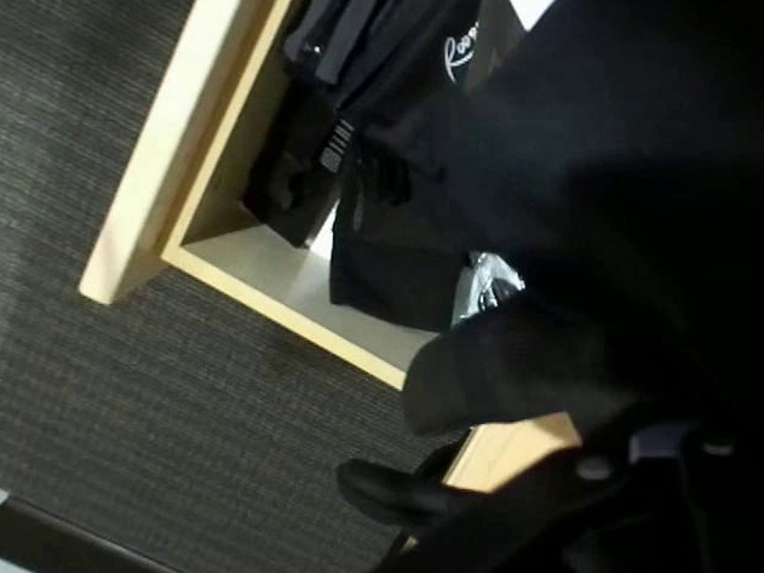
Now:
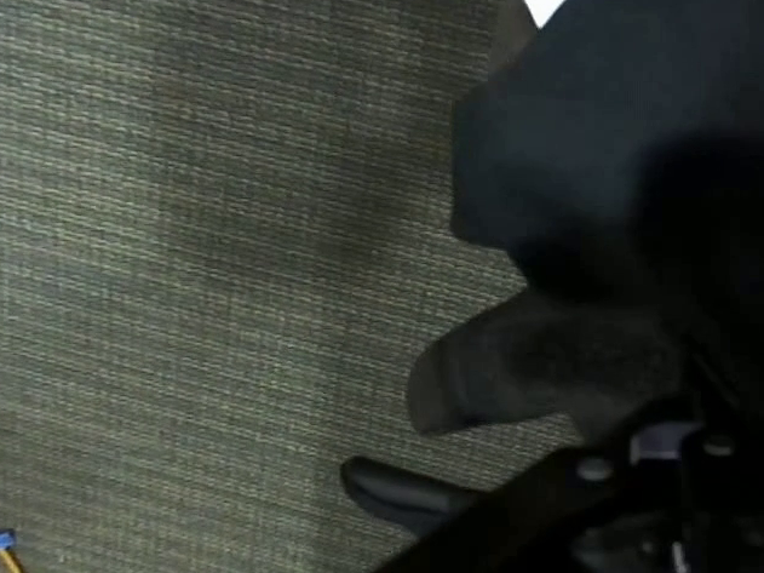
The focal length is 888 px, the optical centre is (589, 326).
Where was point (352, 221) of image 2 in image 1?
[105, 19]
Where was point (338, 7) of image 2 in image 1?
out of view
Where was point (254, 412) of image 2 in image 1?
out of view
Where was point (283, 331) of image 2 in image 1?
[16, 106]
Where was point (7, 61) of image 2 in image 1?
out of view
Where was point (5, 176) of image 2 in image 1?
out of view
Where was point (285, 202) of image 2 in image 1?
out of view
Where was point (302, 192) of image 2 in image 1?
out of view
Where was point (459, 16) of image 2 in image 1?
out of view
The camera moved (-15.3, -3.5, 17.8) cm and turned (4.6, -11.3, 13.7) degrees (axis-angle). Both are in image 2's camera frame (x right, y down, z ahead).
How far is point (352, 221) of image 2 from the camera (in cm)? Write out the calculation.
In image 1: (105, 19)
Lens distortion: small
Without the rotation = (105, 19) rotated by (-4.6, 11.3, -13.7) degrees = (275, 209)
Parallax in x = 275 − 352 = -77 px
Pixels from centre = 275 − 589 = -314 px
Depth = (focal length × move right − pixels from centre × move ahead) ÷ parallax = (888 × (-15.3) − (-314) × 17.8) ÷ (-77) = (-13586.4 − (-5589.2)) ÷ (-77) = -7997.2 ÷ (-77) = 103.9 cm
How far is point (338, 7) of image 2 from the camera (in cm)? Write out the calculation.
In image 1: out of view, so can't triangulate
Depth ≈ 94.7 cm
